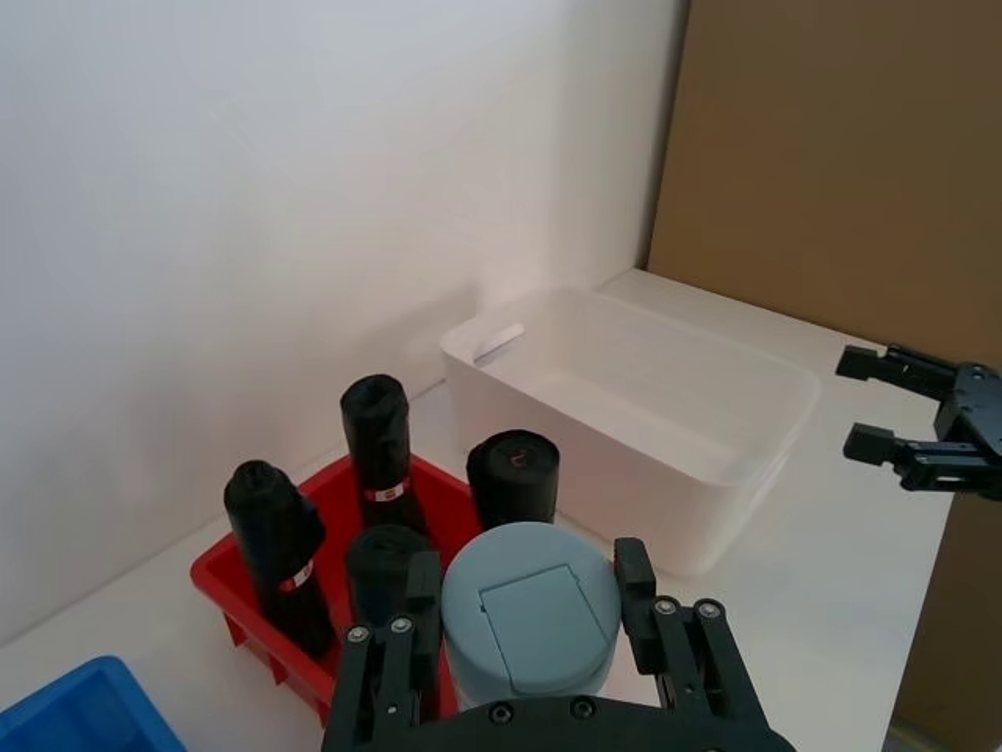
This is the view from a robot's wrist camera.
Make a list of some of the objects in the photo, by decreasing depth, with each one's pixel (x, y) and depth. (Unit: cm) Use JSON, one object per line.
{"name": "white plastic bin", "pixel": [669, 433], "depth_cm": 63.8}
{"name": "red plastic basket", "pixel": [219, 572], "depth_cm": 41.0}
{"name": "black bag roll", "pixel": [374, 409], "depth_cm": 39.6}
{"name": "blue plastic tray", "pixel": [99, 705], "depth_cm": 34.8}
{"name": "black bag roll", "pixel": [512, 475], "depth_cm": 34.6}
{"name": "black bag roll", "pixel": [279, 533], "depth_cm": 34.3}
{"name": "black bag roll", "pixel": [378, 561], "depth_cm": 29.0}

